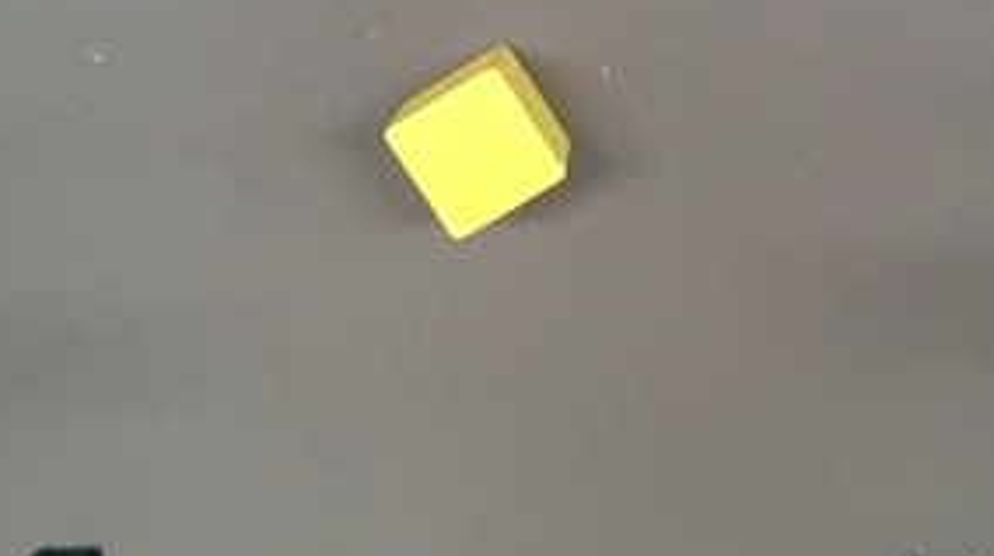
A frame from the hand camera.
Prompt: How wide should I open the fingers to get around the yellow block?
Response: 5.5 cm wide.

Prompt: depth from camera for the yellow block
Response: The depth is 48.5 cm.

